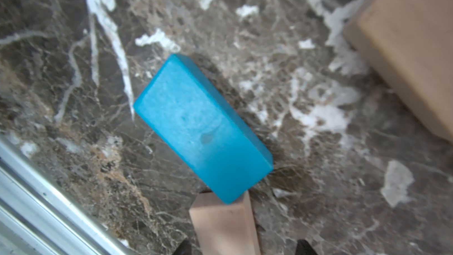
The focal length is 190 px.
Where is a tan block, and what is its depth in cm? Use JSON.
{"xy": [225, 226], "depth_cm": 9.5}
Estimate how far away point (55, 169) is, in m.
0.116
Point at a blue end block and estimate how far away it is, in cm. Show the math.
Position in the image: (180, 104)
Opposite edges: (155, 76), (252, 185)
Size in pixels = √((252 - 155)² + (185 - 76)²) = 146 px
True size ≈ 5.9 cm
Depth = focal length × true size / size in pixels = 190 × 5.9 / 146 = 7.7 cm
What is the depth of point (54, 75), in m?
0.096
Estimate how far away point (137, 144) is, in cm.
10.3
